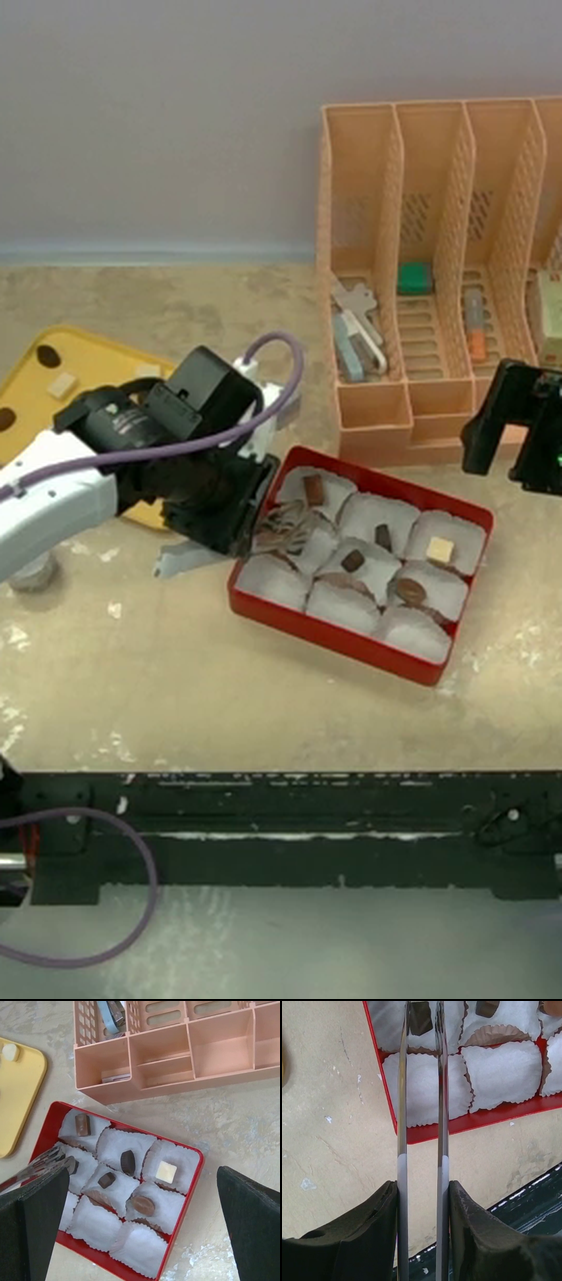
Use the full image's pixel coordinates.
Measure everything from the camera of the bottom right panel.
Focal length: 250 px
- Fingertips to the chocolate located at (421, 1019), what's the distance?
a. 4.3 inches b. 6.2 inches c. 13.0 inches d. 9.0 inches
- b
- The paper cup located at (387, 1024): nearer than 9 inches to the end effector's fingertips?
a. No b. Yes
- b
